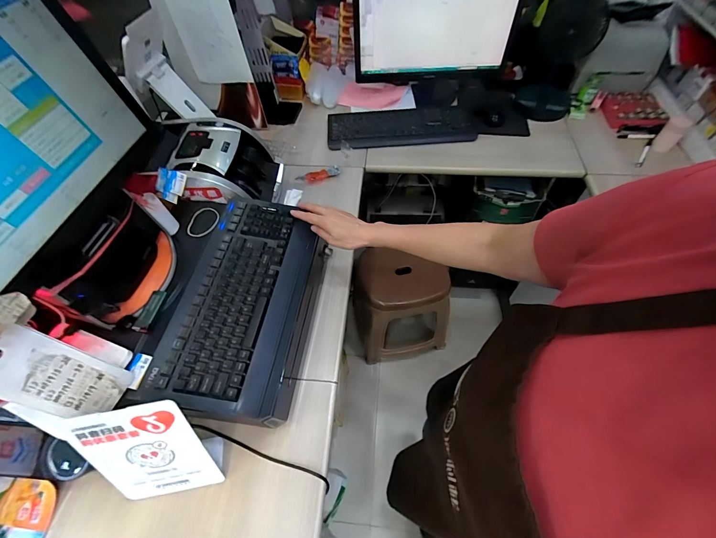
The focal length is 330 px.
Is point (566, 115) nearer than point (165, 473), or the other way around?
point (165, 473)

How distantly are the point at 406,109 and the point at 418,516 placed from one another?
41.85 inches

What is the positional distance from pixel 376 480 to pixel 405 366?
0.451 meters

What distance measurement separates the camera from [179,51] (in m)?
0.889

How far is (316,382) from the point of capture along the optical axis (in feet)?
2.001

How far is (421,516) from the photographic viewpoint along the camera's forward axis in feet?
1.797

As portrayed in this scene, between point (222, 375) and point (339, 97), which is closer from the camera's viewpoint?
point (222, 375)

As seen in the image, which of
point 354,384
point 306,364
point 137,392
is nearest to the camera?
point 137,392

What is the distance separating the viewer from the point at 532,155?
92.3 centimetres

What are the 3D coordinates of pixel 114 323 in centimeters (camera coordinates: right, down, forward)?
(-40.2, 9.0, 54.3)

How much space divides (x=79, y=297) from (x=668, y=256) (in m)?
0.675

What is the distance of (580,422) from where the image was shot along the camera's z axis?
20.3cm

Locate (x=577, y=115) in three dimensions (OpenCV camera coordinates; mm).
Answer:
(671, -469, 1007)

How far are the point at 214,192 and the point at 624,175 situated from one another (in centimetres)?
103.4

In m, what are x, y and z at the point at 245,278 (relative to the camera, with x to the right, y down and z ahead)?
(-0.198, 0.017, 0.578)

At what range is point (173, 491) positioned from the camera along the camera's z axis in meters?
0.517

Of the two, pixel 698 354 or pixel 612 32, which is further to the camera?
pixel 612 32

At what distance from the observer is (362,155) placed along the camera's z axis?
0.939 m

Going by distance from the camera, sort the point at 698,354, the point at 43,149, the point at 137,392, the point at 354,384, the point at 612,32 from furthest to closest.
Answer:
the point at 354,384, the point at 612,32, the point at 137,392, the point at 43,149, the point at 698,354

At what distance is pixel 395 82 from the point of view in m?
1.088

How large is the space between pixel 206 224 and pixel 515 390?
0.637 meters

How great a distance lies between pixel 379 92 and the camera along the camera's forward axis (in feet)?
3.738

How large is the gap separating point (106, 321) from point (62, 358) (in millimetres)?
107
